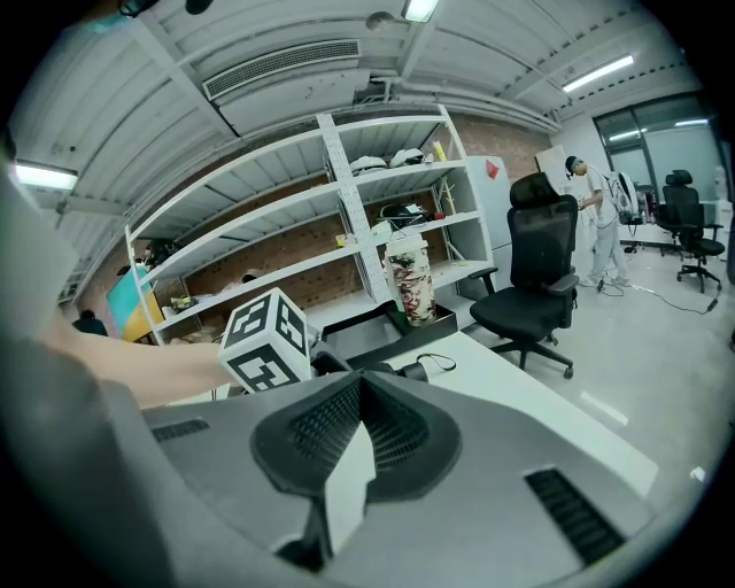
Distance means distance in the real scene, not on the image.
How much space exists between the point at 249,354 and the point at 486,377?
0.290 metres

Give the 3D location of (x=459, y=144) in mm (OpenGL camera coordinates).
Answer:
(734, 1136, -1026)

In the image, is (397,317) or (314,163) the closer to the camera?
(397,317)

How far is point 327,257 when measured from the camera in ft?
3.505

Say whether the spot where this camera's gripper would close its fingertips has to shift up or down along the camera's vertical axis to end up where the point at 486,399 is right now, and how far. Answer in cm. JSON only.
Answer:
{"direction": "down", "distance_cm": 8.8}

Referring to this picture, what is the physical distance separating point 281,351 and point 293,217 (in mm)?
1471

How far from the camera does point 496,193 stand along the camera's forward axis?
1204mm

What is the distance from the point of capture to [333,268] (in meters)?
1.693

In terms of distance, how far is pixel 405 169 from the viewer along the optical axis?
3.352 ft

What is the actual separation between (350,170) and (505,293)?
53.28 inches

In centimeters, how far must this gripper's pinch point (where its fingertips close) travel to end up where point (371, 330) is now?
35.4

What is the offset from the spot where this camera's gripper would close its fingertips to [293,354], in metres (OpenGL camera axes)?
(-0.055, -0.003, -0.030)

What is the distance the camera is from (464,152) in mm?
1042

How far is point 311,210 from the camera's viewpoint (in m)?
1.325

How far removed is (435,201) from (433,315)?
1737 mm

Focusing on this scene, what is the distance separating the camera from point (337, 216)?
1.607 m

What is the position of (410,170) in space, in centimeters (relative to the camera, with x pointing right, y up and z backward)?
(30.1, 80.5, -102.9)

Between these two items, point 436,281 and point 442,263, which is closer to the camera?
point 436,281

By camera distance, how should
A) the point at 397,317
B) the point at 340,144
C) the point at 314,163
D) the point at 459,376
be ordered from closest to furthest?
the point at 459,376 < the point at 397,317 < the point at 340,144 < the point at 314,163

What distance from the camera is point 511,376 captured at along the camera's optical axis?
0.184m

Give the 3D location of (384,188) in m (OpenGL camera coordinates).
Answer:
(0.151, 0.847, -1.347)

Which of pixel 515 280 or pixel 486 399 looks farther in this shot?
pixel 515 280

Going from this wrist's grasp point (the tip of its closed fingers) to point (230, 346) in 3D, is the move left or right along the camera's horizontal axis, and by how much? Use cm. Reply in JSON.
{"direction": "left", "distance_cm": 10.8}

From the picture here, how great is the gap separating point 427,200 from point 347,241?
109.3 cm

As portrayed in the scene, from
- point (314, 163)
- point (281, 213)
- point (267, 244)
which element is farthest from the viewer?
point (267, 244)

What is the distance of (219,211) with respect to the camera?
4.413 feet

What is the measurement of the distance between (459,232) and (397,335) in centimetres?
155.3
